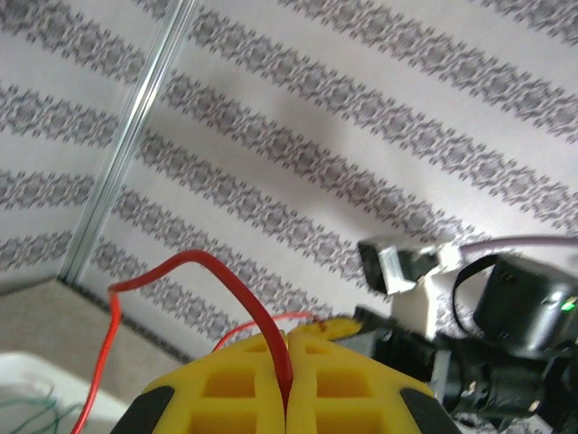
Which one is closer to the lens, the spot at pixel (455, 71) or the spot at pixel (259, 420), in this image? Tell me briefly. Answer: Should be the spot at pixel (259, 420).
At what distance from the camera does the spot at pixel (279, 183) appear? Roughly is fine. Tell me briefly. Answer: 71 centimeters from the camera.
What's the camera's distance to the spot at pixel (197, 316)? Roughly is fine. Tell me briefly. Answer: The spot at pixel (197, 316) sits about 77 centimeters away.
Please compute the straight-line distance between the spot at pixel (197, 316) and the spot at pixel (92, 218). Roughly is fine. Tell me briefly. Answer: The distance is about 31 centimeters.
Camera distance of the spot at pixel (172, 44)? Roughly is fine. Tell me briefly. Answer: Estimated at 71 centimeters.
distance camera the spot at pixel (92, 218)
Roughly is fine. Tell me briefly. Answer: 78 centimeters from the camera.
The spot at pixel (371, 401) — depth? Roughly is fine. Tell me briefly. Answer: 6 centimeters, roughly.
